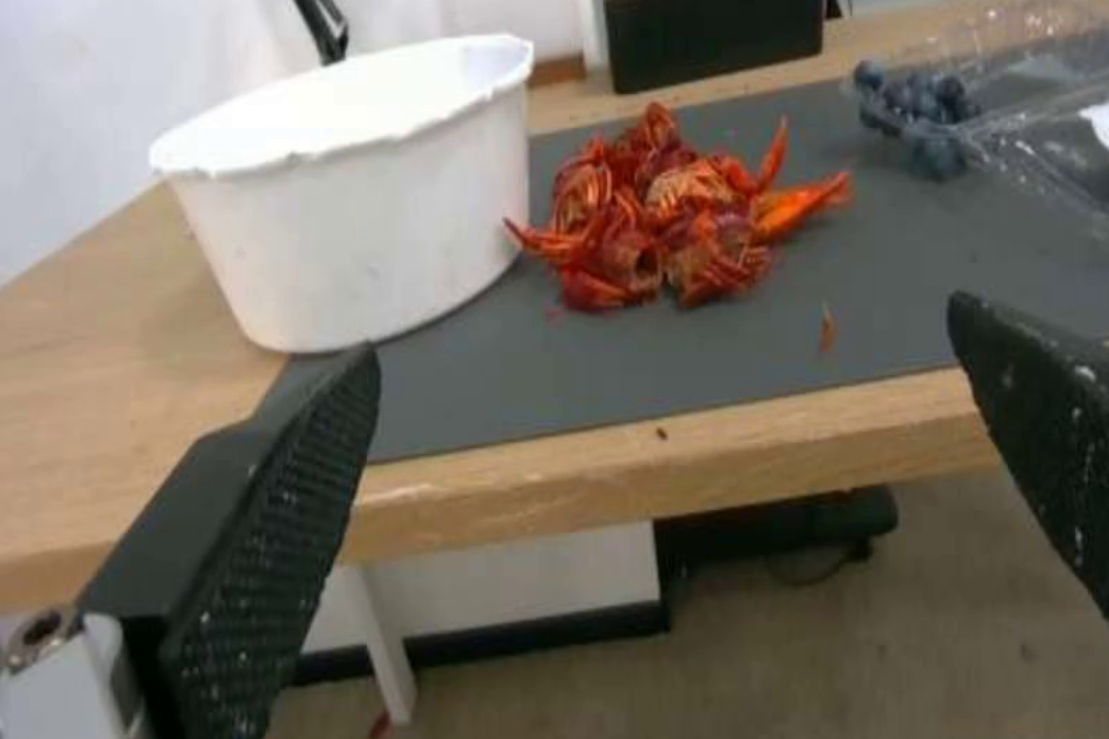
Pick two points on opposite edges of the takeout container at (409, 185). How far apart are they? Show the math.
Physical size ≈ 18.5 cm
Endpoints: (202, 249), (527, 149)
Apparent size = √((527 − 202)² + (249 − 149)²) = 340 px
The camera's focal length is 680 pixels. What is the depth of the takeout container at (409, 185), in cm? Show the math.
Depth = focal length × physical size / apparent size = 680 × 18.5 / 340 = 37.0 cm
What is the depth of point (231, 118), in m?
0.45
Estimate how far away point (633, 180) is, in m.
0.47
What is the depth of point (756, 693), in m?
1.09
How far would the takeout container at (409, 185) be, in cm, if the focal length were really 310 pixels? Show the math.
Depth = focal length × physical size / apparent size = 310 × 18.5 / 340 = 16.9 cm
